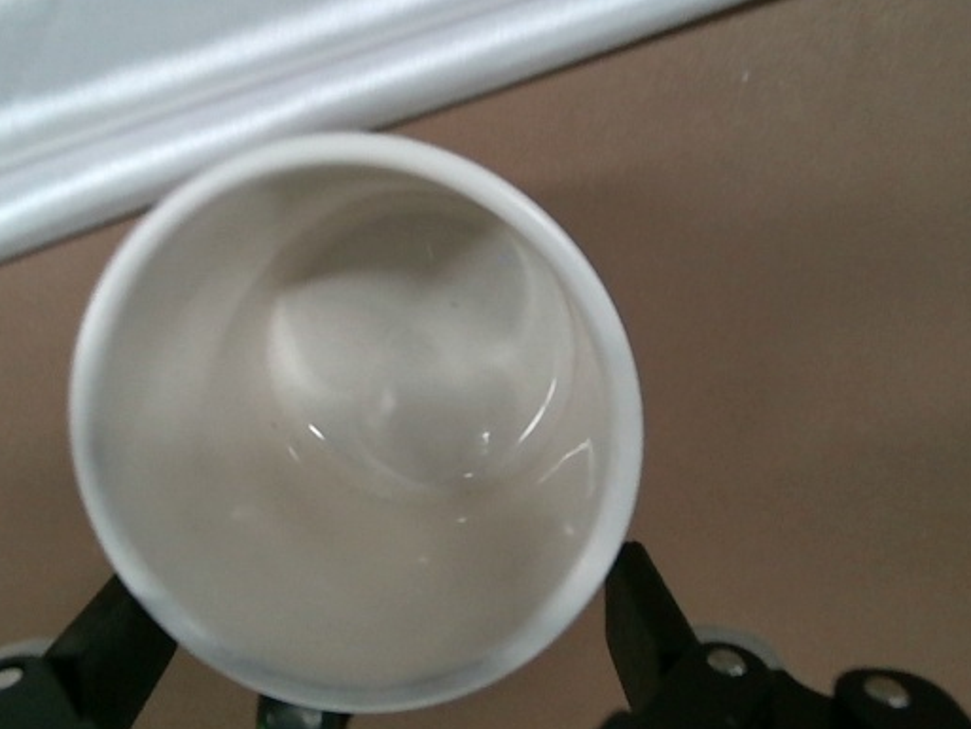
What's the range from the camera to the mug @ [360, 419] in cm? A rough figure will do. -> 19 cm
Before I do anything, I need to know how wide the mug @ [360, 419] is. (Unit: cm) A rough figure will do. -> 10 cm
